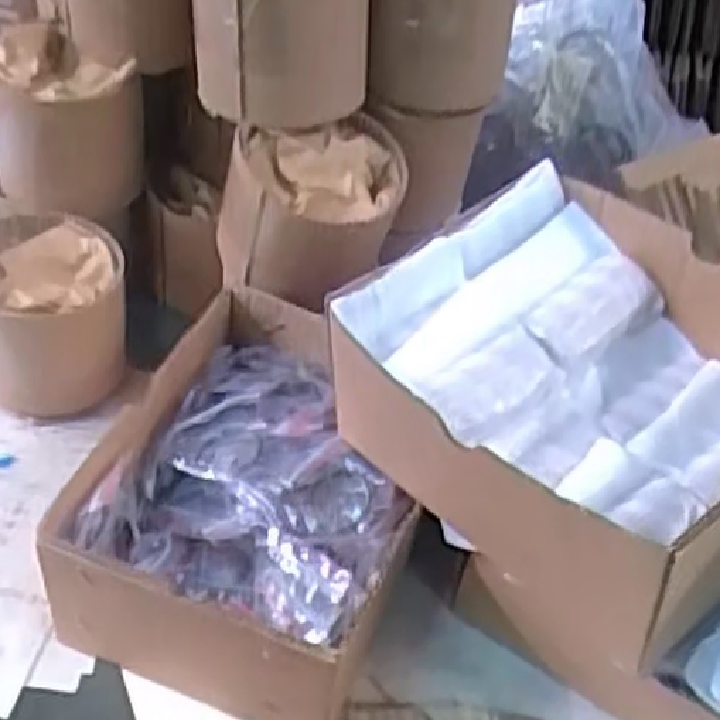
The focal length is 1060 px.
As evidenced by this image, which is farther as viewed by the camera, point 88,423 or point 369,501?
point 88,423

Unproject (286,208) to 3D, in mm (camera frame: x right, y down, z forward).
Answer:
(-38, -78, 556)

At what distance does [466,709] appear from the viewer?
527 millimetres

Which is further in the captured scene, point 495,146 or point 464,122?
point 495,146

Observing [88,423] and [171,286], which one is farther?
[171,286]

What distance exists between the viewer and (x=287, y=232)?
1.857 feet

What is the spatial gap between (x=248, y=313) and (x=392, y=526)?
0.500 ft

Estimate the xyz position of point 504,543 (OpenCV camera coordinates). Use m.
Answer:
(0.063, 0.080, 0.458)

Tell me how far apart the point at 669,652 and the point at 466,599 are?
0.120 meters

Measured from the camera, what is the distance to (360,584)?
0.494 meters

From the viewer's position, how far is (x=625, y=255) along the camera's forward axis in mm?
529

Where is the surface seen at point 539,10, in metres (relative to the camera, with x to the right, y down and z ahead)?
(0.114, -0.222, 0.689)

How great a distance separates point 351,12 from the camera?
57.0 cm

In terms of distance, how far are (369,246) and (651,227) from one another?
15.7 cm

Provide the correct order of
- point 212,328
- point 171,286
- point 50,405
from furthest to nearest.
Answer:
point 171,286
point 50,405
point 212,328

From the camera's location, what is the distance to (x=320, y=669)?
449 millimetres

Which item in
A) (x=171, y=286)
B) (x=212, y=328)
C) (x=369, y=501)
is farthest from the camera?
(x=171, y=286)

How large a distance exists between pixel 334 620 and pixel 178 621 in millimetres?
71

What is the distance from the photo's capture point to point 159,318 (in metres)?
0.703

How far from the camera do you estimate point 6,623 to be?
53.7cm

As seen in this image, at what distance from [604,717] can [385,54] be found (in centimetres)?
37.5

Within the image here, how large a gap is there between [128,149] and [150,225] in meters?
0.048

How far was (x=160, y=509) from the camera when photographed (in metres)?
0.552
